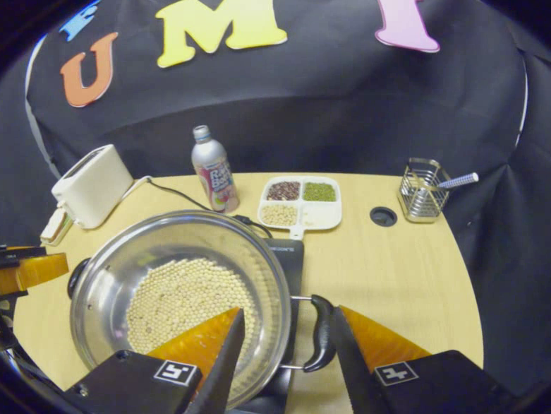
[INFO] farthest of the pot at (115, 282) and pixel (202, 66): Pixel (202, 66)
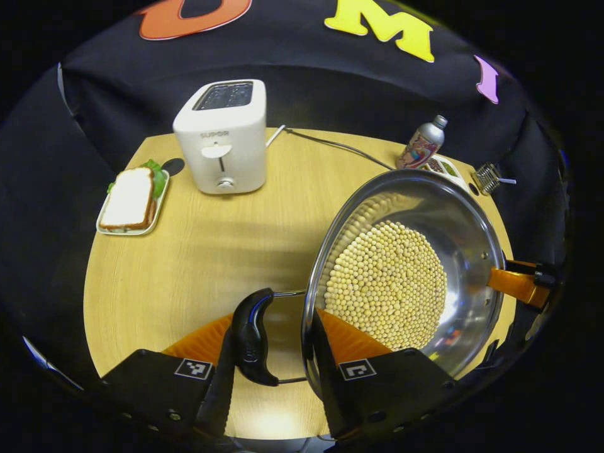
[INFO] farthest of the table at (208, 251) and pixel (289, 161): Pixel (289, 161)
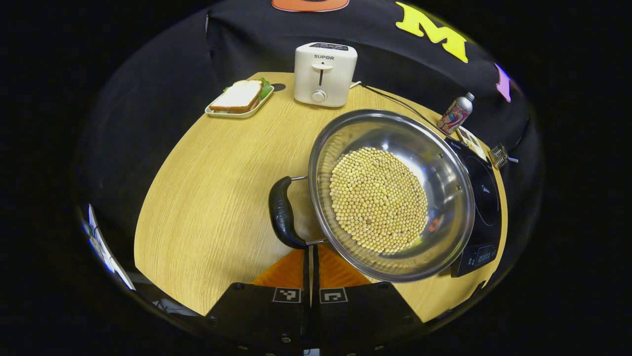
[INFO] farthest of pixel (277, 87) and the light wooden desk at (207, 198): Pixel (277, 87)
